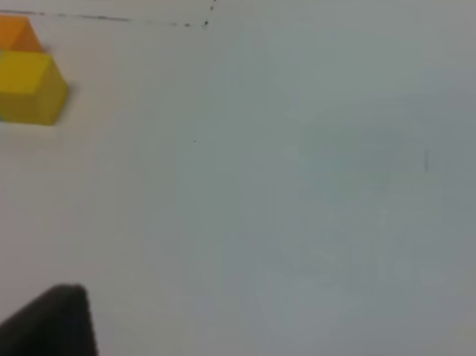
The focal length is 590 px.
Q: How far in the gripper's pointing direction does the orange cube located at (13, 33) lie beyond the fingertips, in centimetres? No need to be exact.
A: The orange cube located at (13, 33) is 37 centimetres ahead.
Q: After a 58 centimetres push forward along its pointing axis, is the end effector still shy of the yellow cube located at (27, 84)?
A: no
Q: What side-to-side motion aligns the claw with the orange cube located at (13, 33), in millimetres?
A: 216 millimetres left, roughly.
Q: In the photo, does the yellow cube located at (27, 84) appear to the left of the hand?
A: yes
